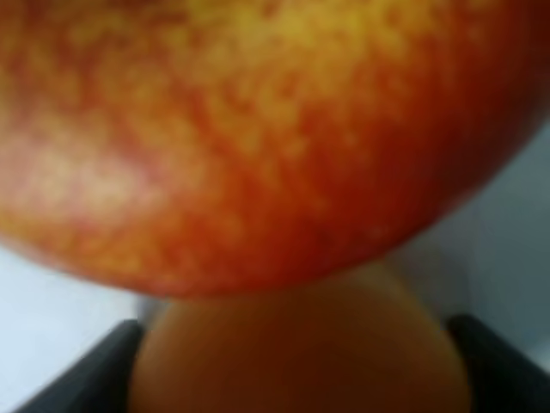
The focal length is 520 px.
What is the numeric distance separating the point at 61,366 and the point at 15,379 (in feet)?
0.046

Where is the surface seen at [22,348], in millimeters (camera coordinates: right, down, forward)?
(-68, 37, 140)

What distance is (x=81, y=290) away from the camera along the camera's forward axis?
0.133 m

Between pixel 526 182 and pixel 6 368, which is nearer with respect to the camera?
pixel 526 182

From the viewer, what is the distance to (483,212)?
0.121 m

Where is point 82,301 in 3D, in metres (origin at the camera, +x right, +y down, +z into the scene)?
(-0.050, 0.023, 0.134)

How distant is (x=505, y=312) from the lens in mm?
131

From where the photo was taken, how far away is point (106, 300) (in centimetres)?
13.3

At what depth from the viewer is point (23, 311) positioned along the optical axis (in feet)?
0.446

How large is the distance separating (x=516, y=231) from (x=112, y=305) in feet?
0.329

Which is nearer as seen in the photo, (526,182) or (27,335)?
(526,182)

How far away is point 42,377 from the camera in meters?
0.143

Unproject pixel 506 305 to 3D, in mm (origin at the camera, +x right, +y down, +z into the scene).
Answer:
(56, 24, 130)

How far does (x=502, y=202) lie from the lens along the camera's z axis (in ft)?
0.393

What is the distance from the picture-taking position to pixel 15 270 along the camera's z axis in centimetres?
13.2

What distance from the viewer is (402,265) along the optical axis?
0.129 m

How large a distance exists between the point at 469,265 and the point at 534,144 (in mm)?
31

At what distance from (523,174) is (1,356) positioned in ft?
0.459
